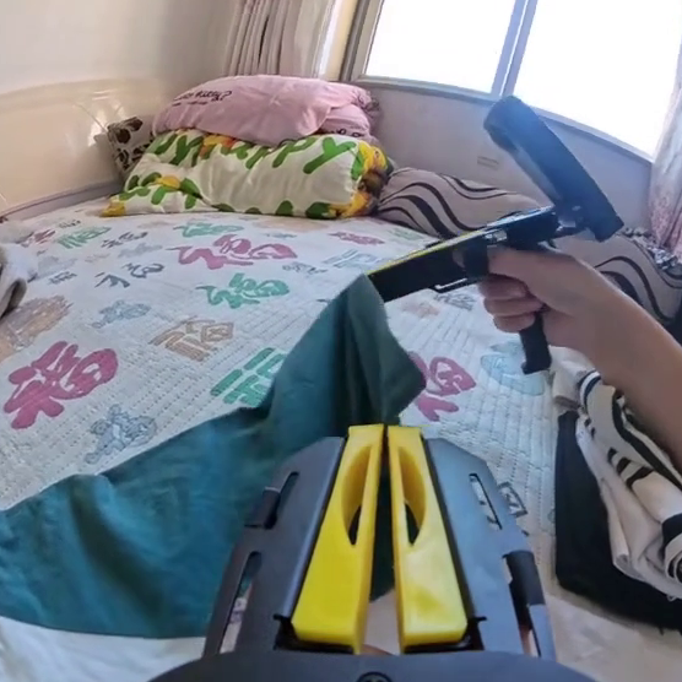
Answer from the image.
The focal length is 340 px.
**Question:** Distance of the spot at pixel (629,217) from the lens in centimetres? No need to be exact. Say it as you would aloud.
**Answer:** one hundred five centimetres

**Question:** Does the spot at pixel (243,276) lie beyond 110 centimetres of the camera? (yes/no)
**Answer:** no

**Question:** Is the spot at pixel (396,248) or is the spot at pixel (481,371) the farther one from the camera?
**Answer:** the spot at pixel (396,248)

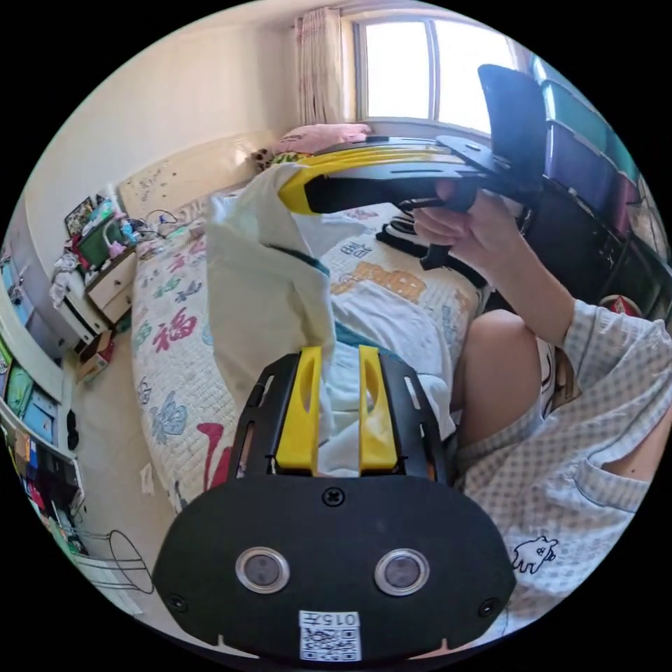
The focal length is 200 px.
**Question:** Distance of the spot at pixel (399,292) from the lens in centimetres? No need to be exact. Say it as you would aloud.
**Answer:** thirty-eight centimetres

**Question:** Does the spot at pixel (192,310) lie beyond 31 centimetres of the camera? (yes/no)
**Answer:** yes

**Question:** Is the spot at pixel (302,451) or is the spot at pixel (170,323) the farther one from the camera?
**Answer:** the spot at pixel (170,323)

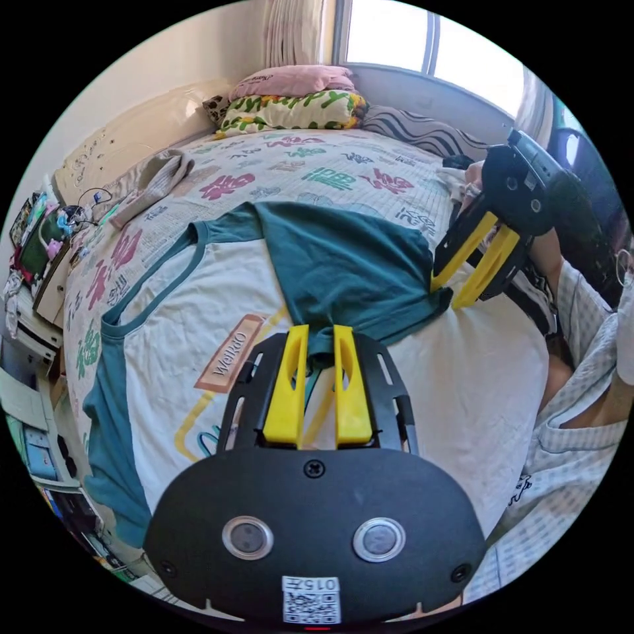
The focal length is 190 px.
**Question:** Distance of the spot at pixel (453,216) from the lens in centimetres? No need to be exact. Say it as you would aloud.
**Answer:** thirty centimetres

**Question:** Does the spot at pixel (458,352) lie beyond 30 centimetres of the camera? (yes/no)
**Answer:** no

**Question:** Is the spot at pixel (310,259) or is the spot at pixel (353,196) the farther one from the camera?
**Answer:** the spot at pixel (353,196)

